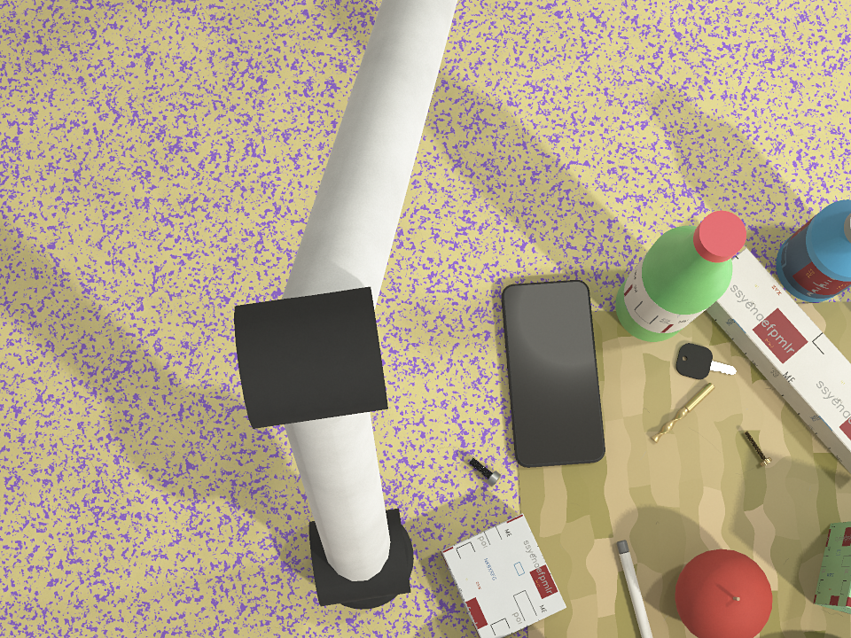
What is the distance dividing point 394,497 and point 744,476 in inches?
10.90

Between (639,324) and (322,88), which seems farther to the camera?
(322,88)

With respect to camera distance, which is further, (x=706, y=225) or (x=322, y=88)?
(x=322, y=88)

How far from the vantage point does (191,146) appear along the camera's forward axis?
1060 millimetres

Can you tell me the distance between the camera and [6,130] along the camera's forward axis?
1060 mm

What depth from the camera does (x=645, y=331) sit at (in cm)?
100.6

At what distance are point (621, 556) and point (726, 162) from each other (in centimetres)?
33.6

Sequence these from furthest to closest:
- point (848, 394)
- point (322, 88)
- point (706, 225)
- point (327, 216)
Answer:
point (322, 88), point (848, 394), point (706, 225), point (327, 216)

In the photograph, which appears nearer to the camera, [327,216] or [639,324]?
[327,216]

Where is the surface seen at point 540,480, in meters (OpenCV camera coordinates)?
(0.090, 0.127, 1.014)

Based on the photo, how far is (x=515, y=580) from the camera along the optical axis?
0.971 m

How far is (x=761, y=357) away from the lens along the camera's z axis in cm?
100.9

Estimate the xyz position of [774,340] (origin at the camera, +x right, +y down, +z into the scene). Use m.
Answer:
(0.271, 0.017, 1.000)

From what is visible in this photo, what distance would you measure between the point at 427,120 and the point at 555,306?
0.189 m

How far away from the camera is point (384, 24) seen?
74.4 centimetres

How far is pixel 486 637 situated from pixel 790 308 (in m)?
0.346

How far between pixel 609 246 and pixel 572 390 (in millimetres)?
125

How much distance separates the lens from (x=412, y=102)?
0.702 metres

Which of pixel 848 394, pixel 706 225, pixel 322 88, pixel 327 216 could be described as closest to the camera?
pixel 327 216

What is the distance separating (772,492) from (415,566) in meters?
0.287

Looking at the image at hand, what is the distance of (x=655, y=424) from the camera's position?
1024mm

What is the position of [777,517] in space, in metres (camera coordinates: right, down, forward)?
(0.277, 0.156, 1.012)

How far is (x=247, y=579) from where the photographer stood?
996 millimetres
